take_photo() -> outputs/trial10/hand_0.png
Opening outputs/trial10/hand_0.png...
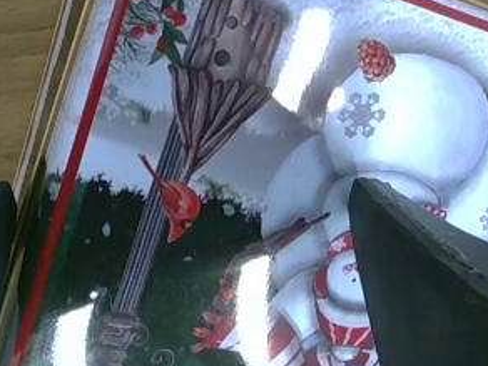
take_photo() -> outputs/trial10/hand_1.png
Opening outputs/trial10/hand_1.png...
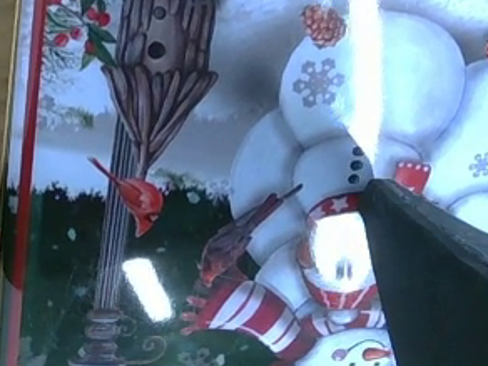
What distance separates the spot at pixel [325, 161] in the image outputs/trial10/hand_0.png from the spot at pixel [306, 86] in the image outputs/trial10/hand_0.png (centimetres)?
Best guess: 1.8 centimeters.
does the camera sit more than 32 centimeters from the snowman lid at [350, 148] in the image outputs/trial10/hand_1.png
no
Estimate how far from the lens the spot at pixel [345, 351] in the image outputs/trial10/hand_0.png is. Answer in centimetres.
17.1 centimeters or so.
